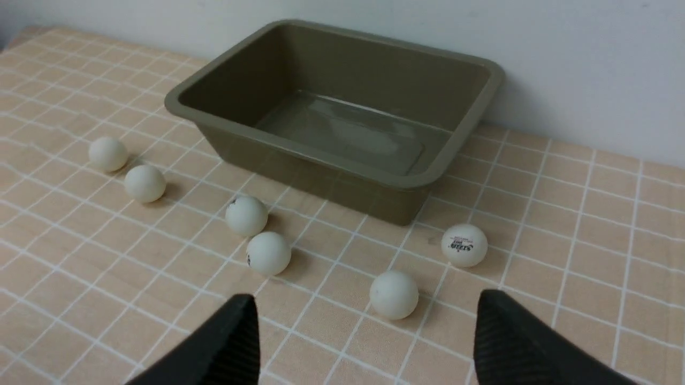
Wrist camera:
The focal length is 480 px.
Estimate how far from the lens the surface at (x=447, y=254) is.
0.437 m from the camera.
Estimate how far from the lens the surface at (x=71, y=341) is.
0.417 m from the camera.
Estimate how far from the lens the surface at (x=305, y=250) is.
0.475 m from the camera.
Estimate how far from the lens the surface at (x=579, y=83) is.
0.522 m from the camera.
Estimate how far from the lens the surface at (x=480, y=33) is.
0.533 m from the camera.
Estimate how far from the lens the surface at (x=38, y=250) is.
0.495 m from the camera.
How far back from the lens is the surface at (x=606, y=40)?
It's 0.481 m away.
